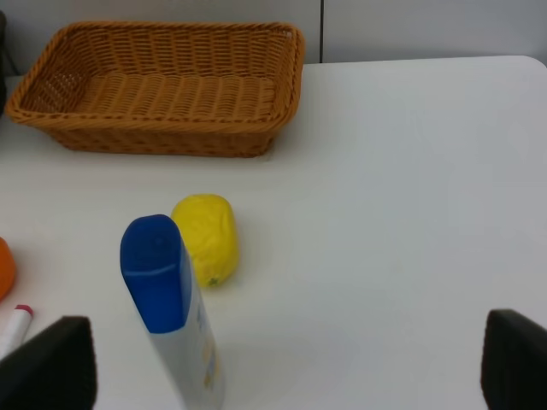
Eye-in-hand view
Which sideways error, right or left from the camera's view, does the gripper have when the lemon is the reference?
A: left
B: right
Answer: B
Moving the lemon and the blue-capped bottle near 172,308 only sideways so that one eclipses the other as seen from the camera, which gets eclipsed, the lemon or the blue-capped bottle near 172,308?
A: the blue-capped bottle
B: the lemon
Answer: B
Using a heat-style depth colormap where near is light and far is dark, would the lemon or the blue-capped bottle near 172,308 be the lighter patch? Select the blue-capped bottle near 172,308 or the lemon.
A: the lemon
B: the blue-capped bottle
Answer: B
